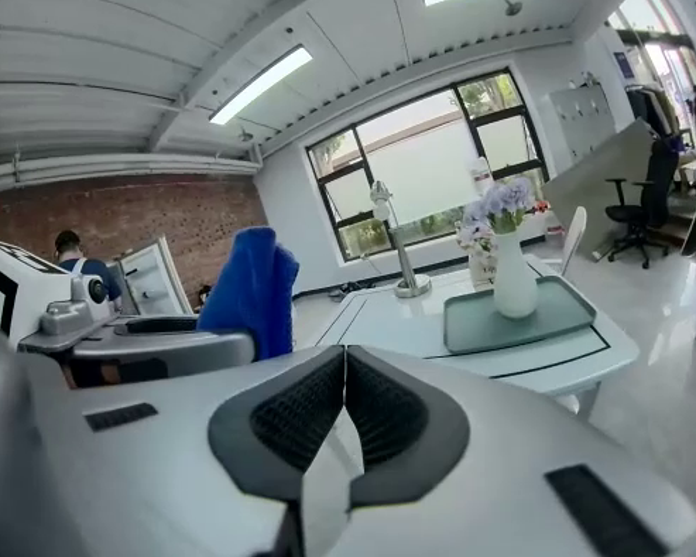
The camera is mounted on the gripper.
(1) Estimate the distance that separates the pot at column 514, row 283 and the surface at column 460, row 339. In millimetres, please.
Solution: 175 millimetres
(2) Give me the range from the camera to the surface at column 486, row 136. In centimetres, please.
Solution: 236.5 centimetres
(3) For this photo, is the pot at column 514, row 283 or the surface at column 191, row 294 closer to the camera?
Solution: the pot at column 514, row 283
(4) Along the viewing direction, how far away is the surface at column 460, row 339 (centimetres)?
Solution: 45.7 centimetres
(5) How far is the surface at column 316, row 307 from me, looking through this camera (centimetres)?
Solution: 335.6 centimetres
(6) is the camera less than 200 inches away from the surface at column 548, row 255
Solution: yes
